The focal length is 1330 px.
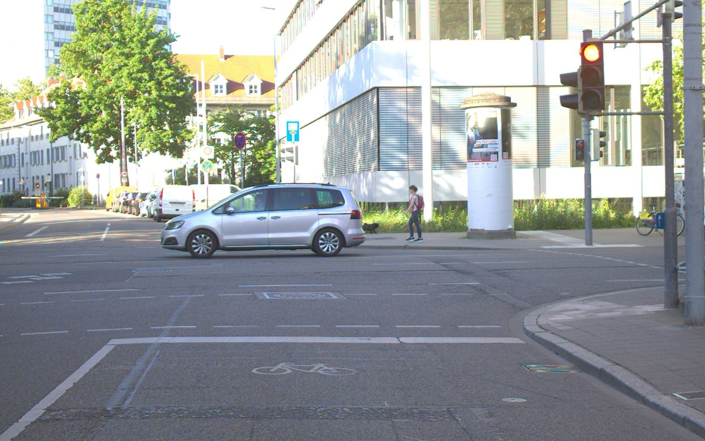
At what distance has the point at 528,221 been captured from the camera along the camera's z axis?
43.0 meters

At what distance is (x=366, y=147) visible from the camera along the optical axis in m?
56.7

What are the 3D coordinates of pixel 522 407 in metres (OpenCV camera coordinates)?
(1.25, 1.36, 9.76)

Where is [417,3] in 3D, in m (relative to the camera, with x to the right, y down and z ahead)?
(2.42, -8.05, 49.64)

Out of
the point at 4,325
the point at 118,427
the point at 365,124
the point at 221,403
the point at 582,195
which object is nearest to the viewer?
the point at 118,427

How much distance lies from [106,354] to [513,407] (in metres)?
4.65

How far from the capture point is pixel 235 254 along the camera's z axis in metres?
30.6

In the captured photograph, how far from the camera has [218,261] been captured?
91.6ft

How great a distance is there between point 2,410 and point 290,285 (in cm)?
1142

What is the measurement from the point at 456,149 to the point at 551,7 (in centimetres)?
808

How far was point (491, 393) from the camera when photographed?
10509 mm

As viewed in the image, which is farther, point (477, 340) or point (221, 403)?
point (477, 340)

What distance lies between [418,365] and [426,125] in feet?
124

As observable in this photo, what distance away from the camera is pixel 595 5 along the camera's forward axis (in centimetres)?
5028

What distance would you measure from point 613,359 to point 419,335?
113 inches

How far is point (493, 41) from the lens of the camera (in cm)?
4969

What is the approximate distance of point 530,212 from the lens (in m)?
43.8

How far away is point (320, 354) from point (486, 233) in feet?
86.7

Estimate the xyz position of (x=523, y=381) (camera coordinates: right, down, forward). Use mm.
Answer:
(1441, 1348, 11202)

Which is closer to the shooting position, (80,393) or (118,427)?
(118,427)

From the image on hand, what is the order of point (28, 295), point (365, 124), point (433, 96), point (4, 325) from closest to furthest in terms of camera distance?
1. point (4, 325)
2. point (28, 295)
3. point (433, 96)
4. point (365, 124)

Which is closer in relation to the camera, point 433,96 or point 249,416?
point 249,416

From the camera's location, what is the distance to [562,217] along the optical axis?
42654mm
